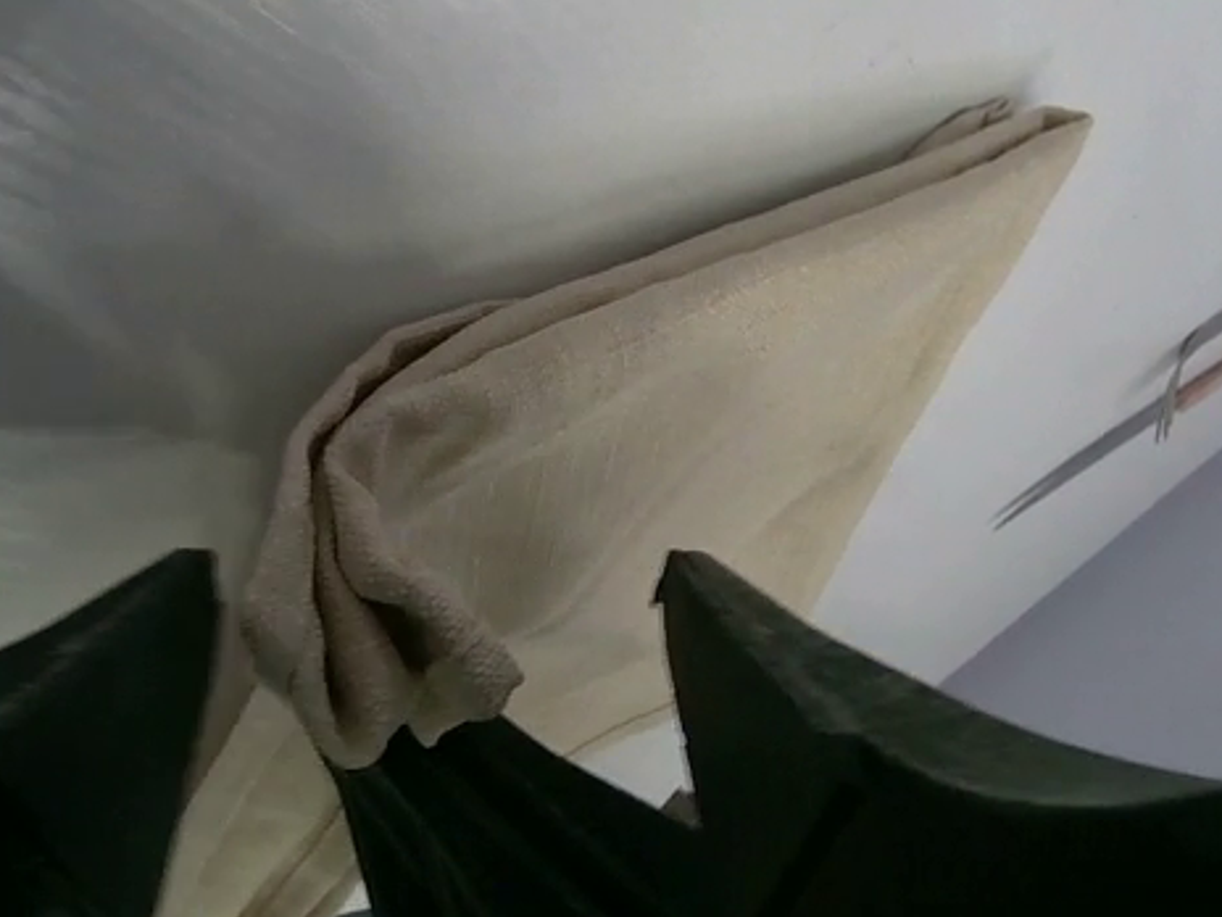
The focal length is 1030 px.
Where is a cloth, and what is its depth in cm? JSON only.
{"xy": [491, 486], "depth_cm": 19.9}
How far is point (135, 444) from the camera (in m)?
0.159
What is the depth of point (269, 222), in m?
0.143
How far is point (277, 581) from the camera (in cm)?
13.8
